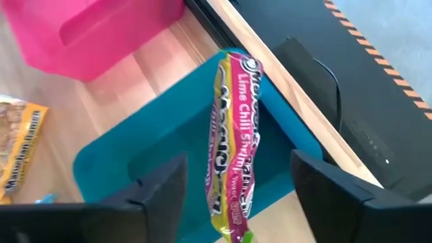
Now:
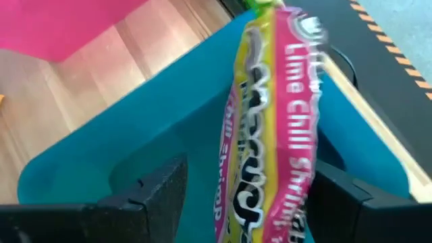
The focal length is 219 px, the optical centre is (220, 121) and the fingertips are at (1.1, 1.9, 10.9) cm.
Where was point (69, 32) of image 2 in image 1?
[99, 60]
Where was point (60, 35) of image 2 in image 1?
[93, 62]
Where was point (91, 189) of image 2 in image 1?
[116, 176]
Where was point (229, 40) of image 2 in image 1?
[211, 69]
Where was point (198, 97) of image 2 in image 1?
[194, 106]
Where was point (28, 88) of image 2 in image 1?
[66, 101]
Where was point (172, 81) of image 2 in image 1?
[176, 96]
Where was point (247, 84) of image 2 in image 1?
[219, 96]
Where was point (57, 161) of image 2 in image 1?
[90, 158]
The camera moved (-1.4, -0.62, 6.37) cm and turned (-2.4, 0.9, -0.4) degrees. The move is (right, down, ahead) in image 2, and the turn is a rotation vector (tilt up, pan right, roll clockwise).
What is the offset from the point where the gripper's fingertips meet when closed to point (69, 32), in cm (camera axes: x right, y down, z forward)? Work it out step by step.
In image 1: (99, 60)
Lens distortion: small, but the parallax is too slight for a reliable depth
Estimated depth ≈ 19.3 cm
Right of the camera ≈ -13.5 cm
Down from the camera ≈ -7.9 cm
From the fingertips = (right, down, depth) - fingertips = (-13.5, -7.9, 19.3) - (1.1, 1.9, 10.9) = (-14.6, -9.8, 8.4) cm
Between the fingers? no
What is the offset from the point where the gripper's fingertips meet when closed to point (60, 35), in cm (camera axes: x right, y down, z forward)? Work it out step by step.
In image 1: (93, 62)
Lens distortion: small
Without the rotation = (93, 62) rotated by (2.4, -0.9, 0.4) degrees = (87, 51)
Shift in x = 87 - 60 = 27 px
Pixels from centre = 87 - 220 = -133 px
Depth = (focal length × move right - pixels from centre × move ahead) / shift = (219 × (-1.4) - (-133) × 6.37) / 27 = (-306.6 - (-847.21)) / 27 = 540.61 / 27 = 20.0 cm
Right of the camera ≈ -14.8 cm
Down from the camera ≈ -8.0 cm
From the fingertips = (right, down, depth) - fingertips = (-14.8, -8.0, 20.0) - (1.1, 1.9, 10.9) = (-15.9, -9.9, 9.1) cm
Between the fingers? no
